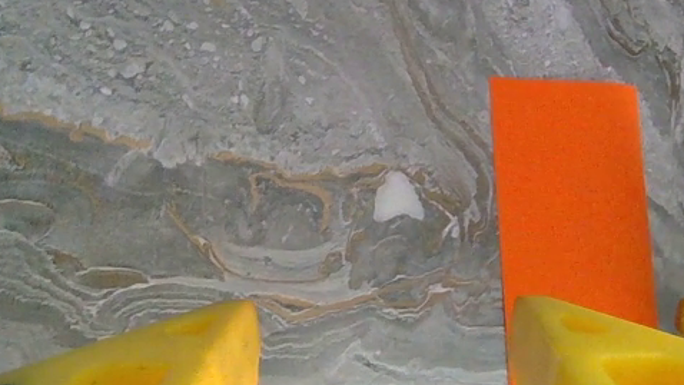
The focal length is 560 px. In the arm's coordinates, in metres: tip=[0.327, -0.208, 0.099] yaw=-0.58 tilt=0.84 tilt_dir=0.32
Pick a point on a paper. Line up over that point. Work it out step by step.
Paper: pixel (568, 189)
Spot straight below the gripper: (216, 283)
Error right in the image ~ 0.158 m
Error up in the image ~ 0.031 m
Image right, in the arm's axes = (cos(yaw), sin(yaw)) = (cos(-0.58), sin(-0.58)) = (0.836, -0.548)
Image up, in the arm's axes = (-sin(yaw), cos(yaw)) = (0.548, 0.836)
Move = error right * image right + error up * image up = 0.158 * (0.836, -0.548) + 0.031 * (0.548, 0.836) = (0.149, -0.061) m
New position = tip + move = (0.327, -0.208) + (0.149, -0.061) = (0.476, -0.269) m
Length of the move = sqrt(0.149**2 + (-0.061)**2) = 0.161 m
Lined up before the move (within 0.02 m)? 0.161 >= 0.02, so no
